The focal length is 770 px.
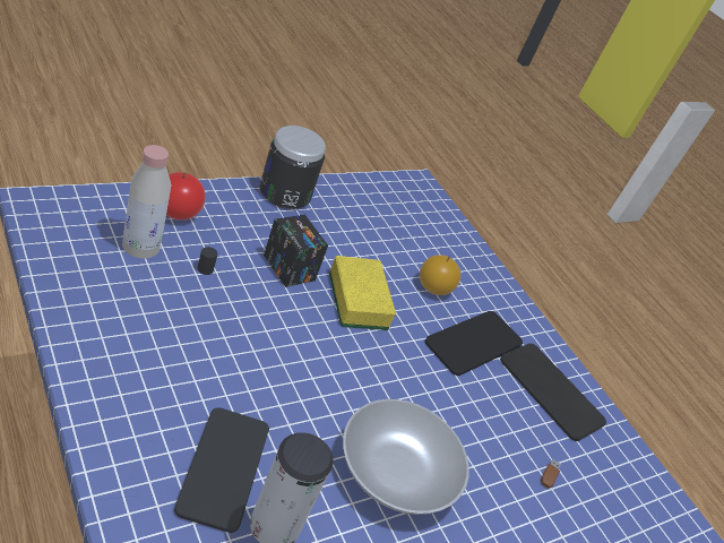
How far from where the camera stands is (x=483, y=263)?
1251 millimetres

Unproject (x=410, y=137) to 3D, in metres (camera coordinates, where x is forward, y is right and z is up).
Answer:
(2.718, 0.170, 0.474)

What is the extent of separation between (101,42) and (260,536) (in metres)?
2.20

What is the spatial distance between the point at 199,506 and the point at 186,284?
1.076ft

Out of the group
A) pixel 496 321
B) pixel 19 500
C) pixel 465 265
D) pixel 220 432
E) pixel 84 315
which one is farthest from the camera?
pixel 19 500

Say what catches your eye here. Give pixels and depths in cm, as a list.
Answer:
- bowl (405, 456): 91.1 cm
- plug (550, 474): 95.3 cm
- phone (223, 471): 81.8 cm
- box (295, 250): 102.5 cm

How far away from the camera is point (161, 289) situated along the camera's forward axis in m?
0.99

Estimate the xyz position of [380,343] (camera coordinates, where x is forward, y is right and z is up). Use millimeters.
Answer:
(1043, 25, -97)

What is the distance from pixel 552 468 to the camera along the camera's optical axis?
96.0 cm

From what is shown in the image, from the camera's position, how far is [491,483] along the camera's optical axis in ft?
3.04

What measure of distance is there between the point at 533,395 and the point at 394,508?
1.047ft

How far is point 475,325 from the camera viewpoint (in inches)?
44.03

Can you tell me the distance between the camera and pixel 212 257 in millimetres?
1020

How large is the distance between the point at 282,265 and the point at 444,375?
0.27 metres

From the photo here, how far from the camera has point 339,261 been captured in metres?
1.09

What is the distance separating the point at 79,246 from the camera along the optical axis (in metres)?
1.01

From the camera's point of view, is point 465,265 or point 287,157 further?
point 465,265

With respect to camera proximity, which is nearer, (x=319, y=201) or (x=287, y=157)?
(x=287, y=157)
